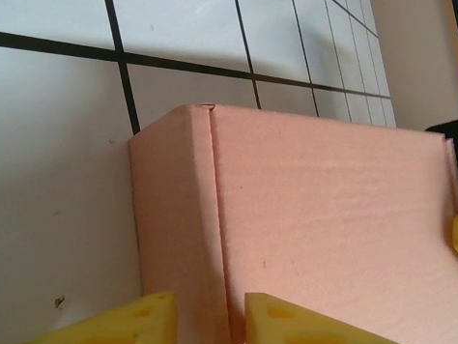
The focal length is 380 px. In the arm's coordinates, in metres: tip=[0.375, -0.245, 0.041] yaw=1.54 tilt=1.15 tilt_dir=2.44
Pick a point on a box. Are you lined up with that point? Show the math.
Box: at (329, 209)
Where the gripper would land if lowered vertically: (208, 311)
Gap right in the image ≈ 0.031 m
Gap up in the image ≈ 0.029 m
Image right, in the arm's axes = (cos(yaw), sin(yaw)) = (cos(1.54), sin(1.54)) = (0.031, 1.000)
Image up, in the arm's axes = (-sin(yaw), cos(yaw)) = (-1.000, 0.031)
Move = gap right × image right + gap up × image up = 0.031 × (0.031, 1.000) + 0.029 × (-1.000, 0.031) = (-0.028, 0.032) m
New position = tip + move = (0.375, -0.245) + (-0.028, 0.032) = (0.347, -0.213) m
Length of the move = √((-0.028)² + 0.032²) = 0.043 m
Lined up (within 0.02 m)? 0.043 ≥ 0.02, so no
